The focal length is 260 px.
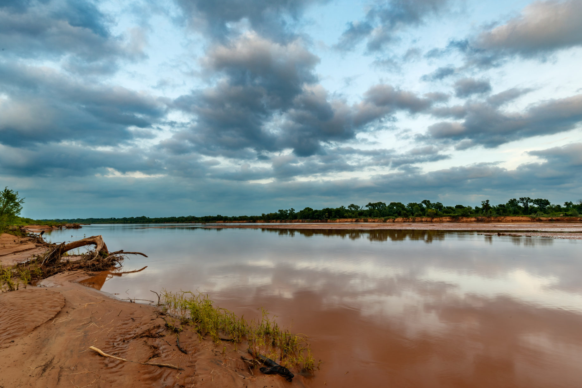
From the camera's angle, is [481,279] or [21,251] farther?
[21,251]

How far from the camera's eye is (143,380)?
12.7 feet

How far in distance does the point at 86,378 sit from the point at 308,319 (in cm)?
449

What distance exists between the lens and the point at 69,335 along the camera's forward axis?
527 cm

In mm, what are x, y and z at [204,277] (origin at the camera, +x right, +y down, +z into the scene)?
(-3812, 3759, 11727)

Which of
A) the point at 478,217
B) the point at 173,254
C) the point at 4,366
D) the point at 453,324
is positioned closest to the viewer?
the point at 4,366

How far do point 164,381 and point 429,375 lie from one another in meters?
4.15

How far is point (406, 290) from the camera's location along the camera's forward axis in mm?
8913

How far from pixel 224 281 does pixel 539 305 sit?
1071cm

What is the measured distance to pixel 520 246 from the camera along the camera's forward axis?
18.9 meters

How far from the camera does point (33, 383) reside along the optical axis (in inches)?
146

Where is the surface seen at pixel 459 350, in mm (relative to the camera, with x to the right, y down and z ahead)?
(3334, 3098, 4980)

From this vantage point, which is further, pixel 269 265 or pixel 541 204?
pixel 541 204

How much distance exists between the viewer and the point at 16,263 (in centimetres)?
1282

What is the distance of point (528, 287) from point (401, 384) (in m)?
8.55

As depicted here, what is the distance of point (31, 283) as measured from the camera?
10.1 metres

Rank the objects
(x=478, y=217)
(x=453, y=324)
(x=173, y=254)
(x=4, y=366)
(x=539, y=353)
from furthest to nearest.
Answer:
(x=478, y=217) > (x=173, y=254) > (x=453, y=324) > (x=539, y=353) > (x=4, y=366)

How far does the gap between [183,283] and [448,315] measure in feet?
31.1

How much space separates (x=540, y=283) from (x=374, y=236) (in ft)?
70.7

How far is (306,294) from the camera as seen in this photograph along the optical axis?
8.90m

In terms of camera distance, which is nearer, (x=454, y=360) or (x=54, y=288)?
(x=454, y=360)

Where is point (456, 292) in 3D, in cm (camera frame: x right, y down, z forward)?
(570, 338, 862)

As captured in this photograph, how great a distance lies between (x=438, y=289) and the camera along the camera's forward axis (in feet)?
29.2
